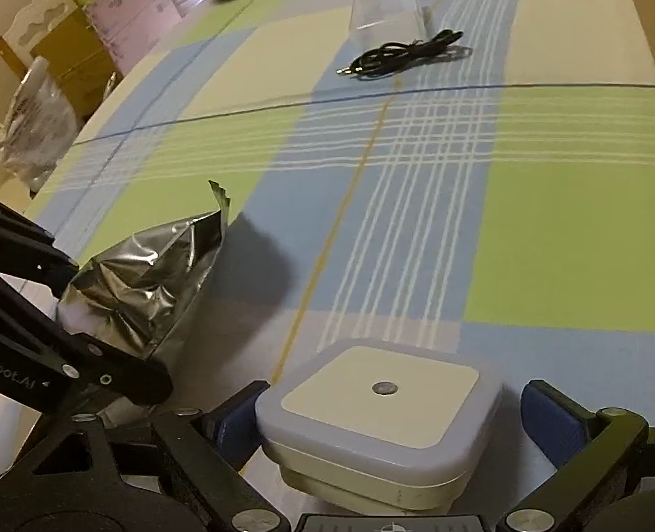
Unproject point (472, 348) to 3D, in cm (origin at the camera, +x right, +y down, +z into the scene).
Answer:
(5.7, 3.3, 17.7)

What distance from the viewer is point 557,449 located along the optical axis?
0.101m

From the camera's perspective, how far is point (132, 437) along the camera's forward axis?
0.084 metres

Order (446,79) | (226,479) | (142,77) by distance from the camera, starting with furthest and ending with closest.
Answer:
1. (142,77)
2. (446,79)
3. (226,479)

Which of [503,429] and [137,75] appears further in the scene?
[137,75]

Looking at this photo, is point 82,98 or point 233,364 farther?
point 82,98

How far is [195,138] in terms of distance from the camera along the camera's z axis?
0.373 meters

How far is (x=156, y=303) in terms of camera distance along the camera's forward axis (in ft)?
0.661

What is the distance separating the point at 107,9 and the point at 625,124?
129.0 cm

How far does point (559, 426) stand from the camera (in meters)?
0.099

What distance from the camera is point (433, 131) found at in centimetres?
26.6

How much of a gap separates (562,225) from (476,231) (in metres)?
0.041

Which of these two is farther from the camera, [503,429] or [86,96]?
[86,96]

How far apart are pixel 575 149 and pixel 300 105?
0.665 ft

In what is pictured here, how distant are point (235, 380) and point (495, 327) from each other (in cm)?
11.8

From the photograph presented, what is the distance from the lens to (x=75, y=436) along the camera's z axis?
0.249 ft

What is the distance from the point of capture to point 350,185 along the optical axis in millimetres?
263

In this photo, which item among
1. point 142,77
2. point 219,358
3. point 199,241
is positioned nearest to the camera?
point 199,241

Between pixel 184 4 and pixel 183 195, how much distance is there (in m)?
1.371

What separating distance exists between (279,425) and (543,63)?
0.285m

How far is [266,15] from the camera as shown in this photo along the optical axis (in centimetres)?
50.3

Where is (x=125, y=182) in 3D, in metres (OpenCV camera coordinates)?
(-0.178, -0.072, 0.378)

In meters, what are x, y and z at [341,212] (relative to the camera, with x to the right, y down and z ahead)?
(0.007, -0.029, 0.252)
